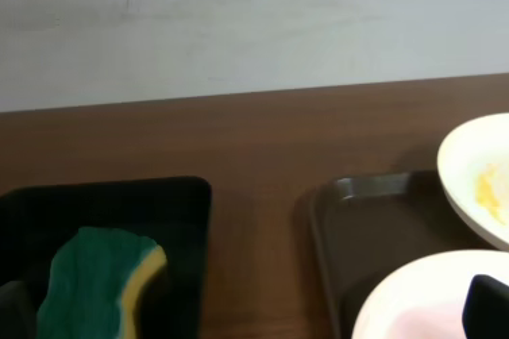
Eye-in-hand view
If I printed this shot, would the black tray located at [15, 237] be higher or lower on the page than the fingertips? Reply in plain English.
The black tray located at [15, 237] is higher in the shot.

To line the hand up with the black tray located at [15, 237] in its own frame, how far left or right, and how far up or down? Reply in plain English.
To center the black tray located at [15, 237] on the tool axis, the gripper moves 200 mm to the left and 157 mm down.

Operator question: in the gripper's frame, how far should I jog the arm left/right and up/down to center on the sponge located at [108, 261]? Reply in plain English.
To line the gripper up with the sponge located at [108, 261] in its own frame, it should move 98 mm to the left and 129 mm down.

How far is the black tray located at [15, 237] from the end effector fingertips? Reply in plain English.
The black tray located at [15, 237] sits 340 mm from the gripper's fingertips.

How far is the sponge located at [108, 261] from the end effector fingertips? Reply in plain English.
The sponge located at [108, 261] sits 230 mm from the gripper's fingertips.

